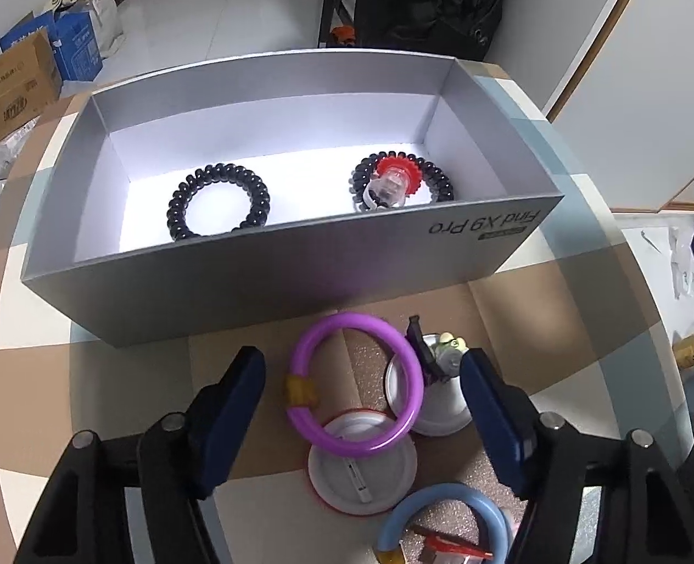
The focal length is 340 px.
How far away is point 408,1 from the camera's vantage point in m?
0.331

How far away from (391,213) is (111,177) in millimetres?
140

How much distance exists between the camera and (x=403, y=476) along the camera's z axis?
0.112 m

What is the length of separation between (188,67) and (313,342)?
0.425 feet

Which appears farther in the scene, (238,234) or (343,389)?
(343,389)

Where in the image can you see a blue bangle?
[444, 543]

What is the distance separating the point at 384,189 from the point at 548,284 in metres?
0.102

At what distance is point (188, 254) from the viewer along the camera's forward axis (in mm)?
80

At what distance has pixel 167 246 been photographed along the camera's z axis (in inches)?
2.96

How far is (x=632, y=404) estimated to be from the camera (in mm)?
131

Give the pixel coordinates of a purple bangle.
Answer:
(356, 387)

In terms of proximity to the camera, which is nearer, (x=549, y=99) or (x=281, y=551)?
(x=281, y=551)

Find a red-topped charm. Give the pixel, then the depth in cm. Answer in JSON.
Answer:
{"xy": [395, 184], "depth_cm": 15.8}

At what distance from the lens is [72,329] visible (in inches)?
4.66

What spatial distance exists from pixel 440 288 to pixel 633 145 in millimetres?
620

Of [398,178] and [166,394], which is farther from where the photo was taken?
[398,178]

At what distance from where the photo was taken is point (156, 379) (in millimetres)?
118

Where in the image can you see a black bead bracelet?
[220, 208]

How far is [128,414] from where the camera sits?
0.358 ft

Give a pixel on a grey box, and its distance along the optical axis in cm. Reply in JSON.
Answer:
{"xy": [274, 274], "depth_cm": 10.1}

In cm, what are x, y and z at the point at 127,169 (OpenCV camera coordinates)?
(-12.0, -5.9, 14.8)

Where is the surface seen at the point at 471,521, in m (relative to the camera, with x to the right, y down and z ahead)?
(0.048, 0.097, 0.104)
